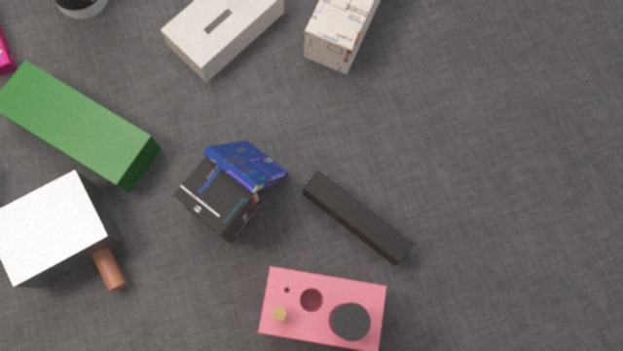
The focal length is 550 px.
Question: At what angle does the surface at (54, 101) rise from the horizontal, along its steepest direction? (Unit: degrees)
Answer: 0°

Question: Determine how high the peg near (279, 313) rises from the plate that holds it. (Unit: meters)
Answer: 0.02 m

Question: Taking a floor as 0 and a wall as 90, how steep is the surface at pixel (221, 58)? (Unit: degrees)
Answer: 89°

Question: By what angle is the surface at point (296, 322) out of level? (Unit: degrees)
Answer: 0°

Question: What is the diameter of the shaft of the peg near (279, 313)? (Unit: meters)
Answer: 0.01 m

